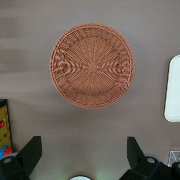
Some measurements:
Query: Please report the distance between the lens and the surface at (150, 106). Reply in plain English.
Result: The depth is 0.579 metres.
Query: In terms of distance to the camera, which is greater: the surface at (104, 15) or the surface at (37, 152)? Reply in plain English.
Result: The surface at (104, 15) lies farther out.
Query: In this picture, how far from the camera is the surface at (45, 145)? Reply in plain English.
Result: That's 0.641 metres.
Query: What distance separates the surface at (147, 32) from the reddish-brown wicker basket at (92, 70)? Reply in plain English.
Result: approx 0.243 metres
